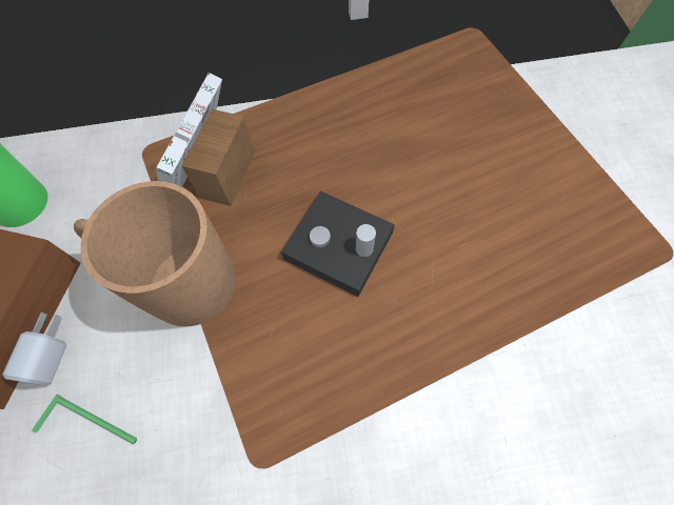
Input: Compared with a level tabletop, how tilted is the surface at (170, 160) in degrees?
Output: 23
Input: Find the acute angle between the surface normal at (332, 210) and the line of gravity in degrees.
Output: 0
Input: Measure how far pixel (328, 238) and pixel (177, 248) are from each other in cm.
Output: 15
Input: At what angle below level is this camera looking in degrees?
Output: 66
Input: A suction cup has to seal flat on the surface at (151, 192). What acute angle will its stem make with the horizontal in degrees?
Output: 1
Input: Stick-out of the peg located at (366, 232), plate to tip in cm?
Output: 3
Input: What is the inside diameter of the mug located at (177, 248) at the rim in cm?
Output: 8
